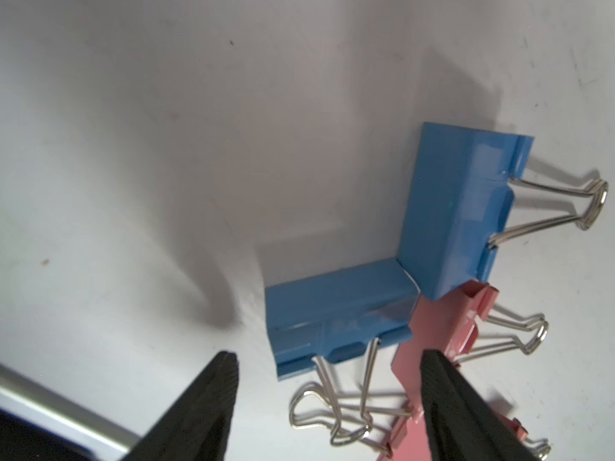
fingers to the blue binder clip at column 470, row 162 forward along the gripper's axis (centimeters): 1.5
lateral correction for the blue binder clip at column 470, row 162: right
up-down alignment to the blue binder clip at column 470, row 162, tool frame (centimeters): up: 6.0
